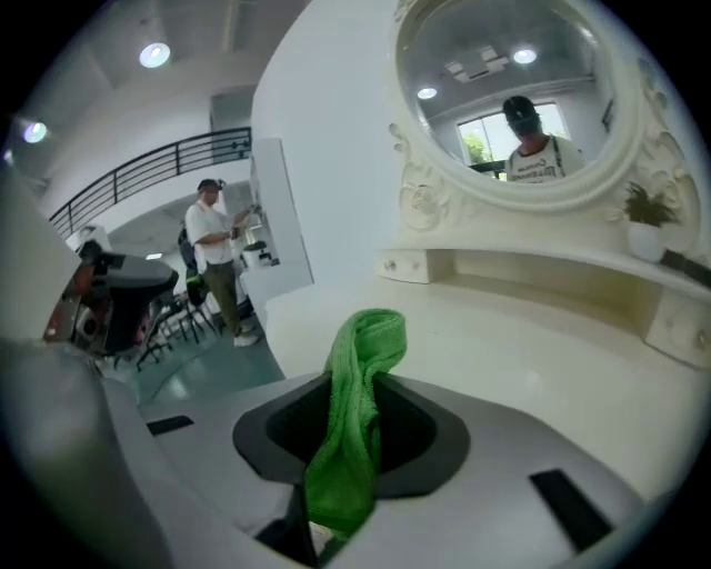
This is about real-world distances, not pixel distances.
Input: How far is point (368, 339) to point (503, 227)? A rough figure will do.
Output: Approx. 14 inches.
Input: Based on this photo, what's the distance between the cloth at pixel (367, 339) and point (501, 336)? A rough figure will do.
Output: Approx. 7 inches.
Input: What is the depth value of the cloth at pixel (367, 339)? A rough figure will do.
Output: Approx. 4 inches.
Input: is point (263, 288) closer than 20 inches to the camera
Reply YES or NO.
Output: NO.
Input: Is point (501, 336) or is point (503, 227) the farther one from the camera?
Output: Point (503, 227).
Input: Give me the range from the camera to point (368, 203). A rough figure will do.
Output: Approx. 22 inches.
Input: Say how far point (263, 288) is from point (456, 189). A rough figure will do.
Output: Approx. 58 inches.
